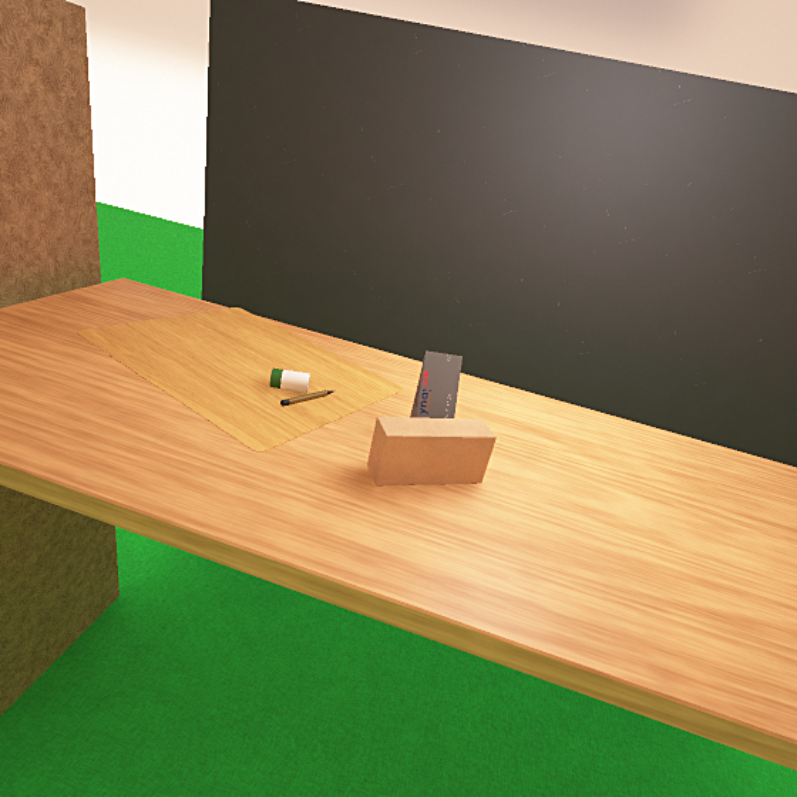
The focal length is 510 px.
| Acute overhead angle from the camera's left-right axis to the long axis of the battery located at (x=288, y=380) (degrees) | 3° |
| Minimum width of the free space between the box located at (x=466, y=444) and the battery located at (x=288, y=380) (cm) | 17 centimetres |
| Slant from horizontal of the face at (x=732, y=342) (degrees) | 90° |
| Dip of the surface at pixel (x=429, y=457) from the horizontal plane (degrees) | 90° |
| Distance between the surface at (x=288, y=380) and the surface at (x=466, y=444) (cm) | 27 centimetres |
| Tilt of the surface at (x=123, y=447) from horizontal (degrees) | 0° |
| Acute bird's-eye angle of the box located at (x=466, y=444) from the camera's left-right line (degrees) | 17° |
